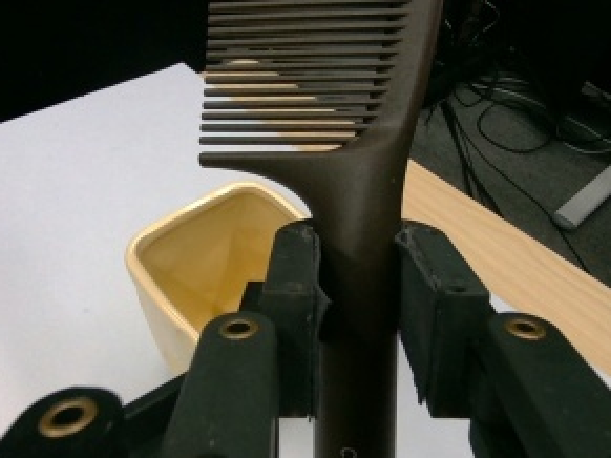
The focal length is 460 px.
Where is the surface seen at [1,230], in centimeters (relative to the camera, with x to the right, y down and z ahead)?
(-23.7, 0.1, 36.0)

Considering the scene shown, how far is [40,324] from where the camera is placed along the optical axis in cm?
30.6

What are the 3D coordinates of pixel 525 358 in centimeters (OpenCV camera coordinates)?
(3.0, 1.8, 6.1)

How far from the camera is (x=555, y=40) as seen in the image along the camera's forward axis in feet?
4.692

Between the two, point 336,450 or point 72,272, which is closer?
point 336,450

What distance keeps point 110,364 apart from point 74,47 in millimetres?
503

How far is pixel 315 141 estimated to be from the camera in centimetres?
9.0

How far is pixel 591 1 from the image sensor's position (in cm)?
126.3

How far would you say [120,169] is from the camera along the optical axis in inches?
16.29

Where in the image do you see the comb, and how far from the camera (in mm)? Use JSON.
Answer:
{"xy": [347, 114], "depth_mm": 89}

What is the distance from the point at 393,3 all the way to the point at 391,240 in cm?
4.5

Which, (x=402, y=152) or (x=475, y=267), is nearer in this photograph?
(x=402, y=152)

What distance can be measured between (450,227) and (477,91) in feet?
5.013

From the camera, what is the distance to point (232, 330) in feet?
0.229

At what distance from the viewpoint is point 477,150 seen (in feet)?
4.934

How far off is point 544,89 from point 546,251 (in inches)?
54.12

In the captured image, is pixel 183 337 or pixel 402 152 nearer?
pixel 402 152

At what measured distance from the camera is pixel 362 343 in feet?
0.289
